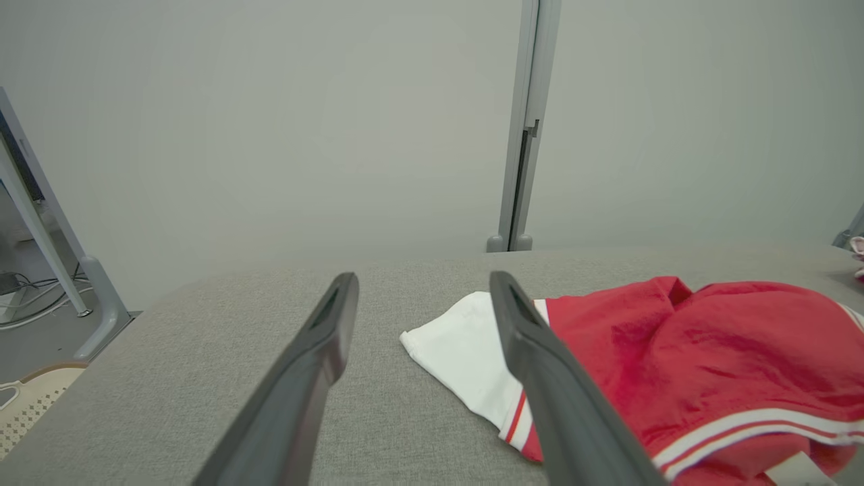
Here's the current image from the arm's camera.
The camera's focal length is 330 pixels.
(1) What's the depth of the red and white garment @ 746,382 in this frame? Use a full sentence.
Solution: The scene depth at the red and white garment @ 746,382 is 21.7cm.
